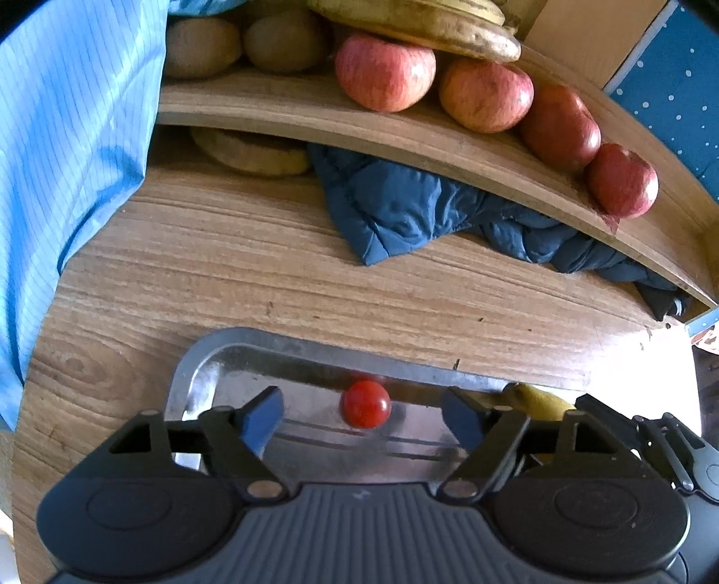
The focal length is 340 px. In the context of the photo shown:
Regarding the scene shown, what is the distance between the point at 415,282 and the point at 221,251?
132 millimetres

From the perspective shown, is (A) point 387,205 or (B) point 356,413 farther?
(A) point 387,205

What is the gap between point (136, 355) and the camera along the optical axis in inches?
6.48

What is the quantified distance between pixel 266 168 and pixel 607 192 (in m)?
0.263

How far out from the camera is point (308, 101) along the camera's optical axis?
0.182m

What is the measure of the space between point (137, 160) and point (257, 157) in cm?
8.8

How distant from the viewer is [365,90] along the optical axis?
0.542 feet

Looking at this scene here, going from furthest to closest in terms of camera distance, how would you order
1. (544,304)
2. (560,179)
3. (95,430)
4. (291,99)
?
(544,304) > (560,179) > (291,99) > (95,430)

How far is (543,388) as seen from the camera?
0.664ft

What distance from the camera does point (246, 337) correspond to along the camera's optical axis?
17.0 cm

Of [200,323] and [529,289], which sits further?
[529,289]

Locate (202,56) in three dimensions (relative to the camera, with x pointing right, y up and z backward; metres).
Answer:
(-0.106, 0.170, -0.154)

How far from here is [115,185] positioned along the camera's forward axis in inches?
7.06

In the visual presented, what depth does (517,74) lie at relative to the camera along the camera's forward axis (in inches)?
6.33

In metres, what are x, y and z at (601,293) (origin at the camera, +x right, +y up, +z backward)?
(0.240, 0.018, -0.271)

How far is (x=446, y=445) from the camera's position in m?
0.185

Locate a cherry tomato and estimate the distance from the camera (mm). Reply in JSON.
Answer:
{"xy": [364, 404], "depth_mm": 169}

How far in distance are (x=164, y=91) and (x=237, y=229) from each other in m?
0.121

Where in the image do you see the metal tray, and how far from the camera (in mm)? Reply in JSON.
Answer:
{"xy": [197, 368], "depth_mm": 158}
